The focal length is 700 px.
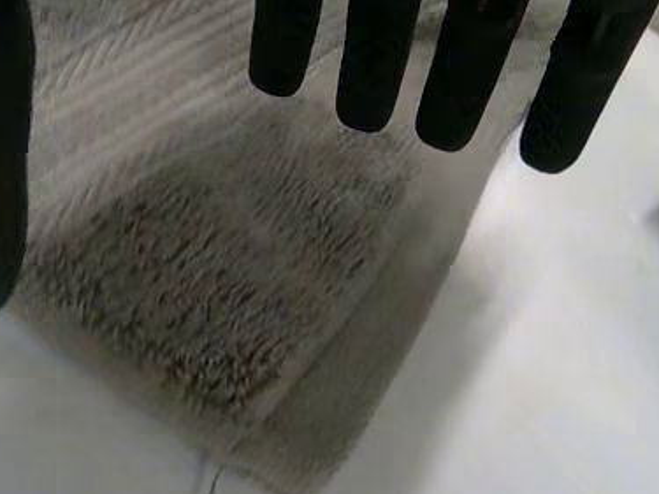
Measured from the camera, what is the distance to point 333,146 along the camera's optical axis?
20.8cm

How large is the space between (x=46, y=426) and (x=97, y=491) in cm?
1.4

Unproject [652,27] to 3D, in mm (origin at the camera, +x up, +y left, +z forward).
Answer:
(175, -257, 582)

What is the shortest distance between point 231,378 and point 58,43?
10.9 centimetres

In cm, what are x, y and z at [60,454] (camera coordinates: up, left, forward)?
(-3.4, 4.4, 10.8)

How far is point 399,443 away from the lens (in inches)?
5.59

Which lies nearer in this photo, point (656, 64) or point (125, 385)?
point (125, 385)

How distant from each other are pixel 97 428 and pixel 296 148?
0.11 m

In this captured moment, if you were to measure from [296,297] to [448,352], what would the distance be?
40 millimetres

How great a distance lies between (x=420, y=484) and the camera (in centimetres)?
13.7

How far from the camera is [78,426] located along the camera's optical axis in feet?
0.37

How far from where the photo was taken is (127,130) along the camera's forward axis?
0.572 feet

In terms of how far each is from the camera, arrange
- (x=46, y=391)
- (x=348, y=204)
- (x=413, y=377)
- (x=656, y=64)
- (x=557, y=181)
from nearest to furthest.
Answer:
(x=46, y=391) < (x=413, y=377) < (x=348, y=204) < (x=557, y=181) < (x=656, y=64)

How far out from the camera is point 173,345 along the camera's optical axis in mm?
132

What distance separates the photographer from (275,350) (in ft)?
0.47

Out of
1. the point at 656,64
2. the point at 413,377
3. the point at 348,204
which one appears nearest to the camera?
the point at 413,377

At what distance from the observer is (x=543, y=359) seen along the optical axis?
0.606 feet

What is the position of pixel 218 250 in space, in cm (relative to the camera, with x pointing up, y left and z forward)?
(-0.1, 2.6, 16.1)

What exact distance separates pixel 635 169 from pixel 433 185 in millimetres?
141

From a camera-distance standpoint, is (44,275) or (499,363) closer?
(44,275)

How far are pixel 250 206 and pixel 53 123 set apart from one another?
52mm

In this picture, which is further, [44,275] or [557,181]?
[557,181]

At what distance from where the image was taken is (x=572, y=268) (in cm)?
22.7
